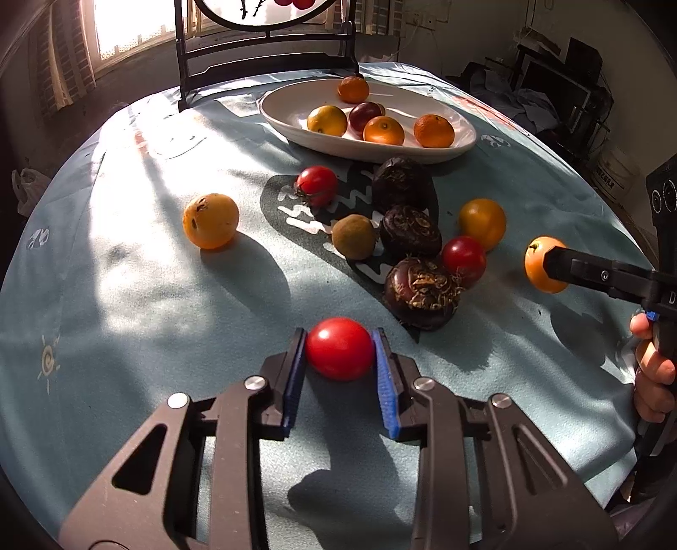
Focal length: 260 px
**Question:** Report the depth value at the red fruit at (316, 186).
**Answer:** 17.7 centimeters.

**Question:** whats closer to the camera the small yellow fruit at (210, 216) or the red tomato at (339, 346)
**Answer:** The red tomato.

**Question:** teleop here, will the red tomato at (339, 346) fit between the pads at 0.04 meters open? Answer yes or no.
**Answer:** Yes.

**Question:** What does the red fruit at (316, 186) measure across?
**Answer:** 3.0 centimeters.

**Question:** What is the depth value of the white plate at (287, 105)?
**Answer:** 28.5 centimeters.

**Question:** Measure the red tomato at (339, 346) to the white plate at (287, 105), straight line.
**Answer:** 30.9 centimeters.

